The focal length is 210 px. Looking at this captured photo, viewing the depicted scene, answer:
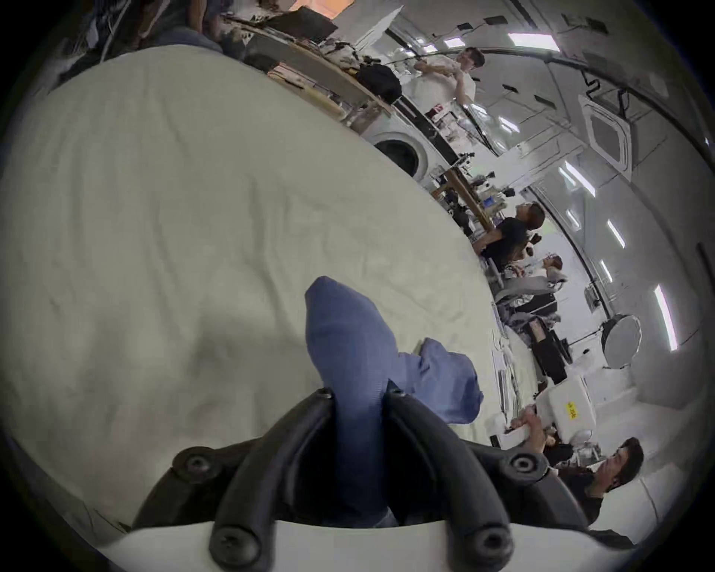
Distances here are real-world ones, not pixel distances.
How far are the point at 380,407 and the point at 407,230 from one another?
510 millimetres

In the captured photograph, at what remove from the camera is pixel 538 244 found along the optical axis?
3.306m

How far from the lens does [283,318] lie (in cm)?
20.7

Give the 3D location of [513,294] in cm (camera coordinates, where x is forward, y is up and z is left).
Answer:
(132.1, -5.5, -117.3)

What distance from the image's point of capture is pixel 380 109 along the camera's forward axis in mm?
899

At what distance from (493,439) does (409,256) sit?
57.1cm

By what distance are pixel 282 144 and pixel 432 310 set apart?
0.461 meters

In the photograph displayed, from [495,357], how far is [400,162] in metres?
1.232

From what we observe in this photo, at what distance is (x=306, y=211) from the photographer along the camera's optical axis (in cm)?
30.0

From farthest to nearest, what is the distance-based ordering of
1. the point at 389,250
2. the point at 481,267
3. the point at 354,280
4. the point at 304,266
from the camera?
the point at 481,267 → the point at 389,250 → the point at 354,280 → the point at 304,266

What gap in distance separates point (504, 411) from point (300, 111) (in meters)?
1.186

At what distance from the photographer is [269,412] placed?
15.5 cm

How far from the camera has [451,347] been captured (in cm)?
43.3

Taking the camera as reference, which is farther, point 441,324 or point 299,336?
point 441,324

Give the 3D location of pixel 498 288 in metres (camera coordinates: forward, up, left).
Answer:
(1.334, -0.015, -1.031)

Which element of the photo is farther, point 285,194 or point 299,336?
point 285,194

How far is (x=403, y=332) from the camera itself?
33.4 centimetres

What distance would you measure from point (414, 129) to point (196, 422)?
4.645 ft

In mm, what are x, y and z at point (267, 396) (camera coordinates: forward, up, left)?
(162, -98, 80)

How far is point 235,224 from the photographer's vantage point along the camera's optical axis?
0.209 m

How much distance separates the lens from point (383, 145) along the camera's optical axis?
1.110 metres

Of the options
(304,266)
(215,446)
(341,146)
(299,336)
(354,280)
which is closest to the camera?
(215,446)

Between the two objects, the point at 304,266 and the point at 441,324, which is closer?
the point at 304,266
